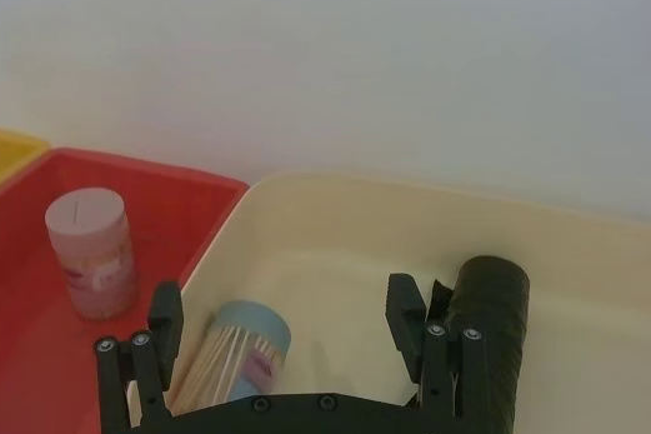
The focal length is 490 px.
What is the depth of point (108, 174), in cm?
39.6
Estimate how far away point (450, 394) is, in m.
0.131
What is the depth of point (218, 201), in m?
0.371
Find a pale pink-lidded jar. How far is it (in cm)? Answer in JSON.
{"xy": [88, 222], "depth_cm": 29.8}
